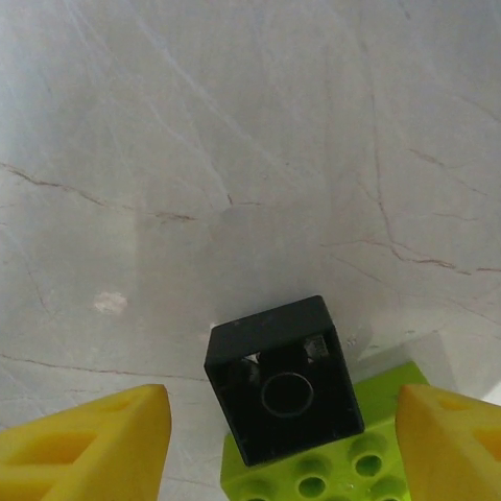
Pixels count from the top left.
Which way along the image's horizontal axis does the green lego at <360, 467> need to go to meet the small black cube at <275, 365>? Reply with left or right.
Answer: left
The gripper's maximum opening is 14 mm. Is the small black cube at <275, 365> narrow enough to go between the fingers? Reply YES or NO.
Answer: NO
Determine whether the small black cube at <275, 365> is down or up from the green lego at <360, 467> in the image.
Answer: up
